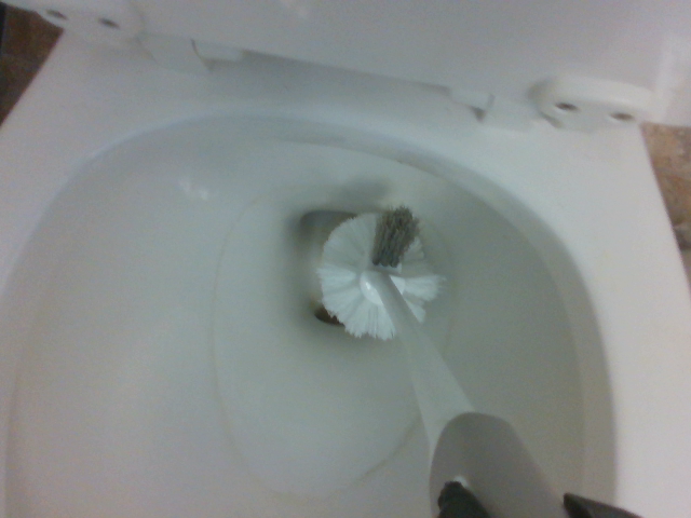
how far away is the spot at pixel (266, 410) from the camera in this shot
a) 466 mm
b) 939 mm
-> a
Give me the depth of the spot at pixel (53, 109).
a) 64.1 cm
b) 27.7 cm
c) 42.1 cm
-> b
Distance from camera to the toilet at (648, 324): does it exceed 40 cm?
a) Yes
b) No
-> b
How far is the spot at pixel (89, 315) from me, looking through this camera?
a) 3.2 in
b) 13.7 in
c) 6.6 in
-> b
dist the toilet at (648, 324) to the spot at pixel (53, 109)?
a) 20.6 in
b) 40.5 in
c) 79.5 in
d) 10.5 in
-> d
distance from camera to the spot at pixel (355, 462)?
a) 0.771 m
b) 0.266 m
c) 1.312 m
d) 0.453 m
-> d
